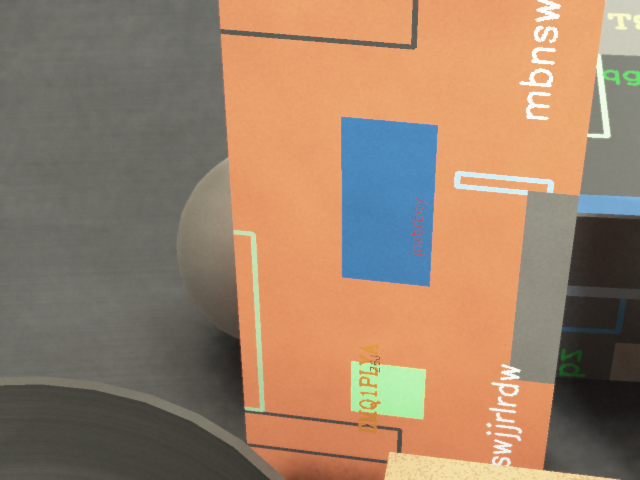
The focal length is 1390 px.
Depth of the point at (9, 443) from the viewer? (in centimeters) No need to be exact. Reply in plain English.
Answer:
In camera coordinates, the point at (9, 443) has a depth of 37 centimetres.
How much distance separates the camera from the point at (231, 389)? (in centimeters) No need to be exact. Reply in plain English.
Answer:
From where the picture was taken, the point at (231, 389) is about 46 centimetres away.
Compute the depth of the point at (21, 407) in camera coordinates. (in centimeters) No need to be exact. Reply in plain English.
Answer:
The point at (21, 407) sits 37 centimetres from the camera.
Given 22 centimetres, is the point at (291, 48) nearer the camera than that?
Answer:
nope
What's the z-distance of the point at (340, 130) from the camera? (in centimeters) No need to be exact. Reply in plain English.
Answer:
The point at (340, 130) appears at a camera distance of 33 centimetres.
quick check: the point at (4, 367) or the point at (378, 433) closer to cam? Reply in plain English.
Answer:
Out of the point at (4, 367) and the point at (378, 433), closest to the camera is the point at (378, 433).
